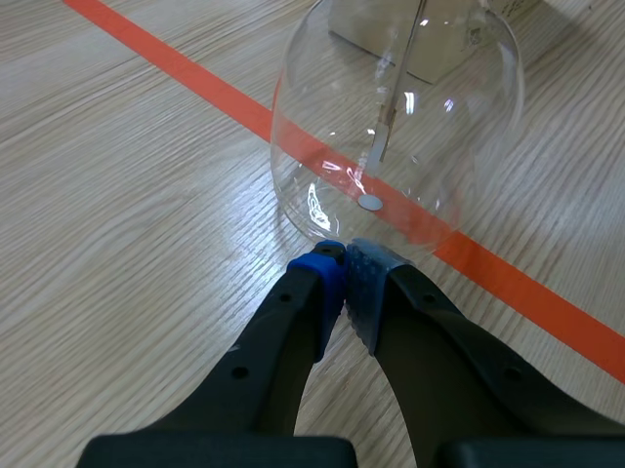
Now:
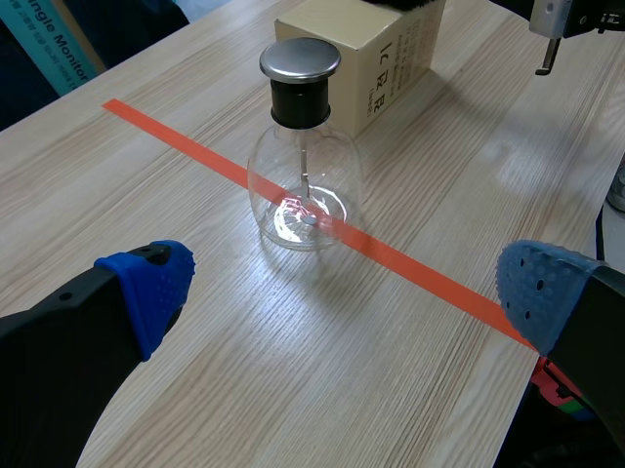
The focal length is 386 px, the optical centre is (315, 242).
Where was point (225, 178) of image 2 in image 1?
[222, 114]
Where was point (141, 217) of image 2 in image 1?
[62, 162]
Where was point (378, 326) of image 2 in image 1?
hidden
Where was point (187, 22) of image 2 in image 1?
out of view
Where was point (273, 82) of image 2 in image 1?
out of view
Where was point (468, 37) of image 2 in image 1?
out of view
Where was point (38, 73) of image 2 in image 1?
out of view
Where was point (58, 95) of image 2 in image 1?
out of view
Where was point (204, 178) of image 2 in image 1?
[186, 110]
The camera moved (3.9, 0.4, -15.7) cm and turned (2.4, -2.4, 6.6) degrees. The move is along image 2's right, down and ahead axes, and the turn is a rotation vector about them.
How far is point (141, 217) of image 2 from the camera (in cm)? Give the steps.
In image 1: (62, 162)
Lens distortion: small
Without the rotation = (62, 162) rotated by (-2.4, 2.4, -6.6) degrees = (80, 208)
Disparity in x = 80 - 141 = -61 px
Pixels from centre = 80 - 315 = -235 px
Depth = (focal length × move right - pixels from centre × move ahead) / disparity = (386 × 3.9 - (-235) × (-15.7)) / (-61) = (1505.4 - 3689.5) / (-61) = -2184.1 / (-61) = 35.8 cm
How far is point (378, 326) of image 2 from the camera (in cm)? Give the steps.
In image 1: hidden, so can't triangulate
Depth ≈ 29.0 cm
